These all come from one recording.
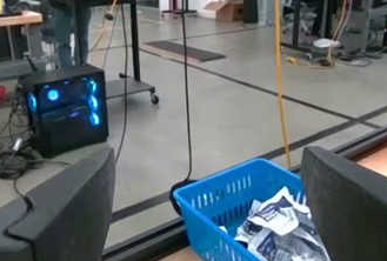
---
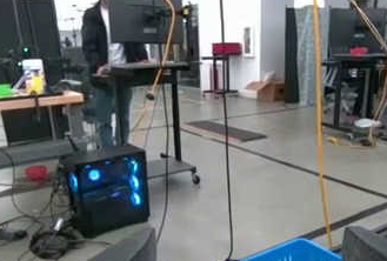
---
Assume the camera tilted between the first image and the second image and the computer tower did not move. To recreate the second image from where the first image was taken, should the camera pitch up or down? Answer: Up.
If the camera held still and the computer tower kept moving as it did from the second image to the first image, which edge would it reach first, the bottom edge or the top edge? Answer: The top edge.
